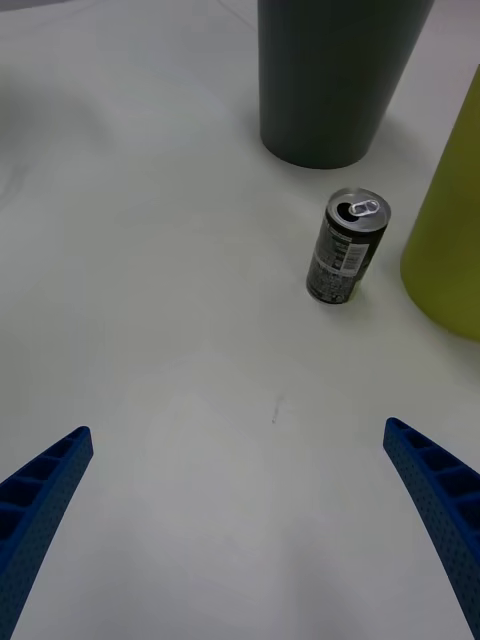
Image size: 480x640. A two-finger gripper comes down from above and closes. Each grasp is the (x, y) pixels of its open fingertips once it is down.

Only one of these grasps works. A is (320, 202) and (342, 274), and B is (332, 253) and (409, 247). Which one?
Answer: A

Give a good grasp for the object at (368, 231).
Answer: [[310, 240], [388, 235]]

